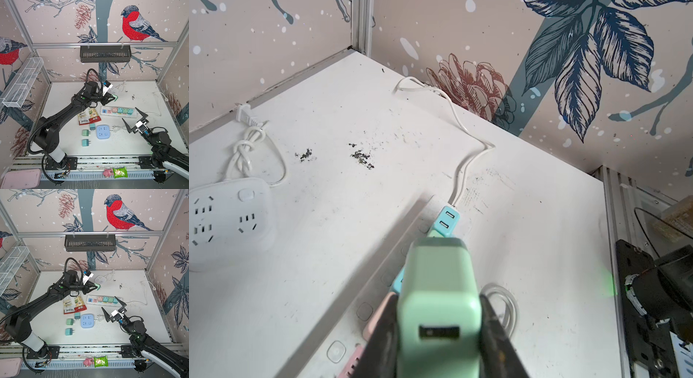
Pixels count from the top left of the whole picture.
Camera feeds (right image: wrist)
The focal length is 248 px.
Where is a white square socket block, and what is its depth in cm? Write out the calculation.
Location: (221, 224)
Endpoints: (214, 183), (229, 264)
Apparent size = √((229 - 214)² + (264 - 183)²) = 82 px
Actual size ≈ 10.2 cm
Distance from the camera = focal length · actual size / apparent size = 248 · 10.2 / 82 = 30.8 cm
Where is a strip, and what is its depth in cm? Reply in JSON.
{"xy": [330, 334], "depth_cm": 25.6}
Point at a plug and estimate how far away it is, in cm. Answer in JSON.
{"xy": [439, 293], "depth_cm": 7.5}
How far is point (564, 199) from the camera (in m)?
0.52
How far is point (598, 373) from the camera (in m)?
0.33
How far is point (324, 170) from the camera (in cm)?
41.4
